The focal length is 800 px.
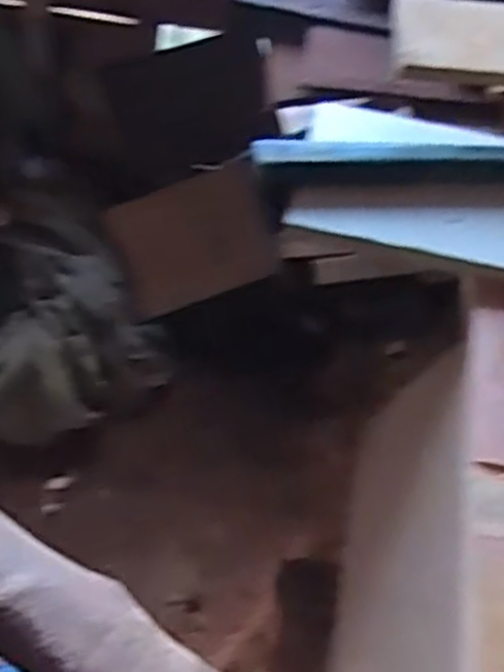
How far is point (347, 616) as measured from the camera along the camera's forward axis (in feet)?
4.124

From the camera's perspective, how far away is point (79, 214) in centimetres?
132.8

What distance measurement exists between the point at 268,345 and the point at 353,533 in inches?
14.12

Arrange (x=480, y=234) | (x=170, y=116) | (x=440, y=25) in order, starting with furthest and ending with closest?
(x=170, y=116) > (x=440, y=25) > (x=480, y=234)

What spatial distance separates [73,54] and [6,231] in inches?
12.44

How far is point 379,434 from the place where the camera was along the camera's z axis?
1297 millimetres

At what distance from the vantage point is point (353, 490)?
4.326ft

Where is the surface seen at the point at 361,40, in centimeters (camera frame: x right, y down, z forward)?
(13.0, -35.1, 91.1)

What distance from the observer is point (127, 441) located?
141.1 centimetres

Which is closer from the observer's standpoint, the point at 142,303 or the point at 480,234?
the point at 480,234

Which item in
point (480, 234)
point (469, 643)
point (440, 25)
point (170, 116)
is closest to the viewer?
point (469, 643)

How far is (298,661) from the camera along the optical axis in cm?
127.1

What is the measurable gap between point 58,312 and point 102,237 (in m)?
0.142

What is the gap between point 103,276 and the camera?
1341 millimetres

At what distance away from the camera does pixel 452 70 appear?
0.745 m

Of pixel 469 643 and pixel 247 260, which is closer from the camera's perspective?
pixel 469 643

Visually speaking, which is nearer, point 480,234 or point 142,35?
point 480,234

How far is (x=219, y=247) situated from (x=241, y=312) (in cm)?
17.2

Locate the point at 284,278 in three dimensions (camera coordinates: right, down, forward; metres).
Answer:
(0.060, -0.105, 1.437)

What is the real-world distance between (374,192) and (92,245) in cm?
82.5

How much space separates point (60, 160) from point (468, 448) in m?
1.016

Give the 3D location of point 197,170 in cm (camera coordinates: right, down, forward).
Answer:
(-9.7, -29.6, 140.9)

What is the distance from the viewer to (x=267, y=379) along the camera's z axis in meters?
1.478
